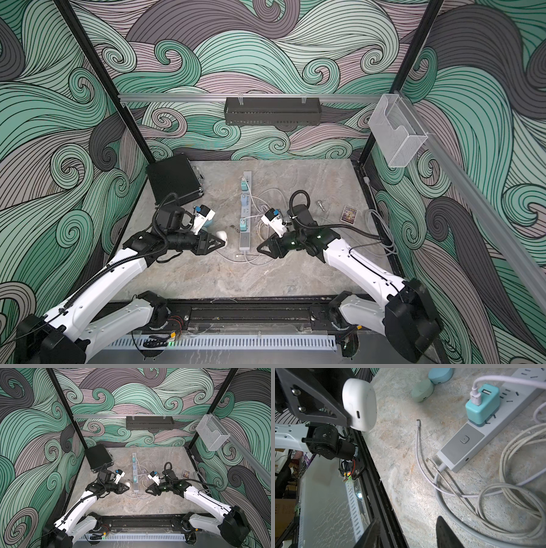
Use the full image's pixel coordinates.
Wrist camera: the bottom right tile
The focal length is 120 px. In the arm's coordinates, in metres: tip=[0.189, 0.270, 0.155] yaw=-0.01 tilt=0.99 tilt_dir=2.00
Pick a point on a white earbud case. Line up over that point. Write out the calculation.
White earbud case: pixel (361, 404)
Spot straight below the gripper: (451, 515)
Offset right in the image ≈ -0.040 m
Offset up in the image ≈ 0.111 m
Image right, in the arm's axes = (cos(yaw), sin(yaw)) = (cos(-0.01), sin(-0.01)) = (1.000, -0.010)
Image up, in the arm's axes = (-sin(yaw), cos(yaw)) = (0.010, 1.000)
Move = offset right × image right + offset up × image up = -0.040 × (1.000, -0.010) + 0.111 × (0.010, 1.000) = (-0.039, 0.111) m
Target = tip + move = (0.189, 0.270) + (-0.039, 0.111) = (0.150, 0.381) m
Length of the move = √((-0.039)² + 0.111²) = 0.118 m
Already lined up (within 0.02 m)? 0.118 ≥ 0.02, so no
